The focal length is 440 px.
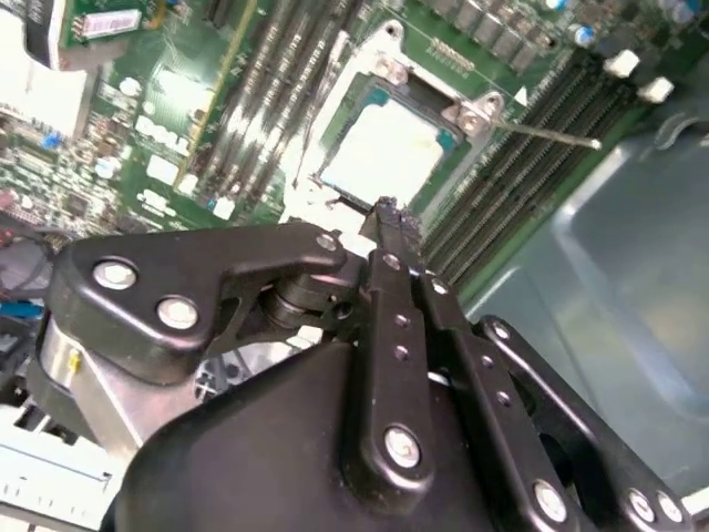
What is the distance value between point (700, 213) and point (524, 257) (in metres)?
0.087

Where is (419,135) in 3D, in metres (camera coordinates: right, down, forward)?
(0.031, -0.059, 0.204)

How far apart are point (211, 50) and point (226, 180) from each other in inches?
2.36

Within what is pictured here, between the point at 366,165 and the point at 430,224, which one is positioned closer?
the point at 366,165

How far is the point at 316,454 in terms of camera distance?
0.205ft

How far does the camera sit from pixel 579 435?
0.096 metres

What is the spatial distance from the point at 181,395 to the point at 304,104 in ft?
0.541

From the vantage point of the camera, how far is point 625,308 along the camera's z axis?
0.545 feet

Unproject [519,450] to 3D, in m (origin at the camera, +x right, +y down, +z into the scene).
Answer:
(0.027, 0.031, 0.072)

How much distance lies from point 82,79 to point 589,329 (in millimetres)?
245

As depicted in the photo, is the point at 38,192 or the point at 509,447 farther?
the point at 38,192

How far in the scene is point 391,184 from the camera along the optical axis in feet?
0.712

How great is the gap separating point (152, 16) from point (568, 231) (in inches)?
8.29

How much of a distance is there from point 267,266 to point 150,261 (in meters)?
0.025

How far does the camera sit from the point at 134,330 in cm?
6.4

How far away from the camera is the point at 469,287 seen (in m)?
0.255

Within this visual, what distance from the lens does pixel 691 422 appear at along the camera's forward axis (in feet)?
0.411

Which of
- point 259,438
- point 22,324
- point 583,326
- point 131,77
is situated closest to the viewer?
point 259,438

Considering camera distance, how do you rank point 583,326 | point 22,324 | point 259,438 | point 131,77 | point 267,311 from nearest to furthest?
1. point 259,438
2. point 267,311
3. point 583,326
4. point 131,77
5. point 22,324

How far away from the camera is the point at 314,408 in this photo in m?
0.070

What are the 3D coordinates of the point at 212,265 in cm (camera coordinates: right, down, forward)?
(-2.7, 0.0, 8.4)

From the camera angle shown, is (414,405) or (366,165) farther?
(366,165)

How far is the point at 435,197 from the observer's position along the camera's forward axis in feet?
0.744
